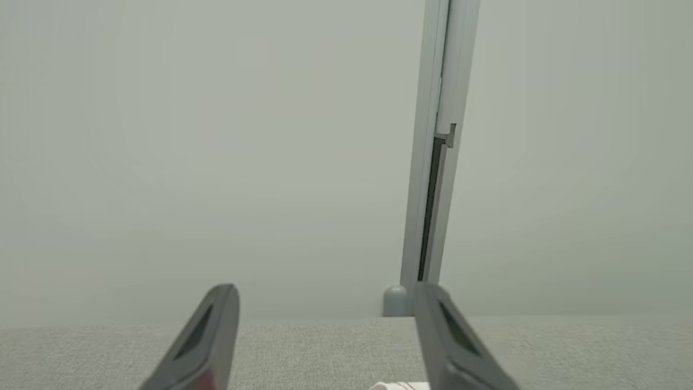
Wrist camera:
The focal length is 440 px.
<question>In this picture, how far from the camera is point x=613, y=214 (centimetres)?</question>
<answer>73.2 cm.</answer>
<question>does point x=541, y=348 exceed 20 cm in distance from the camera</question>
<answer>yes</answer>
<question>Work out how far point x=186, y=286 is from point x=477, y=34. Use centimetres.</question>
<answer>Approximately 58.0 cm.</answer>
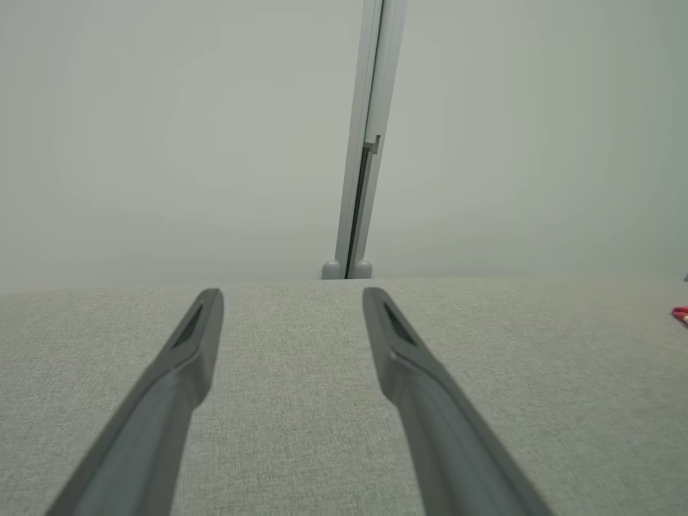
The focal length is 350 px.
<question>In this picture, how far from the camera is point x=20, y=81 (centimetres)?</question>
<answer>50.0 cm.</answer>
<question>does point x=182, y=75 exceed 100 cm in distance from the camera</question>
<answer>no</answer>
<question>Work out how far point x=182, y=75 is from point x=79, y=98. Use centimetres.</question>
<answer>Approximately 17.5 cm.</answer>
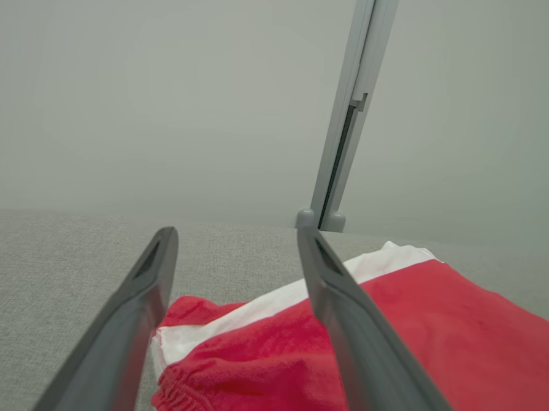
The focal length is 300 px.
<question>In this picture, how far from the camera is point x=199, y=120 (centimetres)?</question>
<answer>61.9 cm.</answer>
<question>does point x=361, y=70 exceed 130 cm in distance from the camera</question>
<answer>no</answer>
<question>Work out how far point x=36, y=385 is from point x=361, y=70. Use centimetres.</question>
<answer>Approximately 65.7 cm.</answer>
